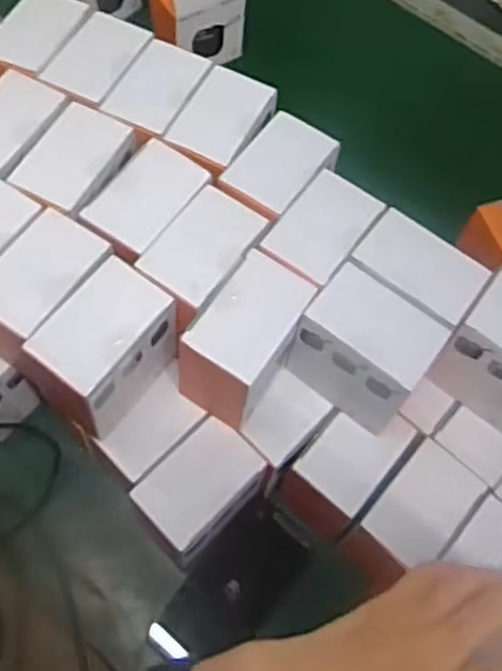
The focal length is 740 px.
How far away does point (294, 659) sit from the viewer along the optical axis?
384 mm

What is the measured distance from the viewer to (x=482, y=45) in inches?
39.53

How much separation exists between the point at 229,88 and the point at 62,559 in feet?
1.471

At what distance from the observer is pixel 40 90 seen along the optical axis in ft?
2.068

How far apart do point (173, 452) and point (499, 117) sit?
0.661 m

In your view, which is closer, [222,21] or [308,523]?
[308,523]

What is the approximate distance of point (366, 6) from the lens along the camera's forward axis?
3.429ft

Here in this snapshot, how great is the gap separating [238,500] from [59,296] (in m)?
0.227

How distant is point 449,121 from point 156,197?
0.573 metres

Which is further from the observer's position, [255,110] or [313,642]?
[255,110]

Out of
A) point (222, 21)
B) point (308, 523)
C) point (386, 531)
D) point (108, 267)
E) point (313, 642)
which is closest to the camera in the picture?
point (313, 642)

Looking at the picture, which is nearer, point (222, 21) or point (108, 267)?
point (108, 267)

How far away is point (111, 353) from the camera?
542mm

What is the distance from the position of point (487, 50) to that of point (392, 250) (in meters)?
0.573

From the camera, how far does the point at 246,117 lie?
2.064 feet

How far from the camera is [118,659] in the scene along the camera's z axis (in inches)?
26.94

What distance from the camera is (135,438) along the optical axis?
63.0 cm

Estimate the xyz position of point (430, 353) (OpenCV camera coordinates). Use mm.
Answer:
(135, 12, 560)

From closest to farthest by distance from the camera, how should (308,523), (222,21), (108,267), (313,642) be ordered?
(313,642) → (108,267) → (308,523) → (222,21)

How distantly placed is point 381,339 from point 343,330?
30 mm

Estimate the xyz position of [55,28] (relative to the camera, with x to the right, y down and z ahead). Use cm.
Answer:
(-17.9, -28.1, 65.4)

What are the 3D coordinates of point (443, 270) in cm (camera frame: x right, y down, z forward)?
(15.4, -5.3, 59.0)

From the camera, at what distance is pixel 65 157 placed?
0.606 meters
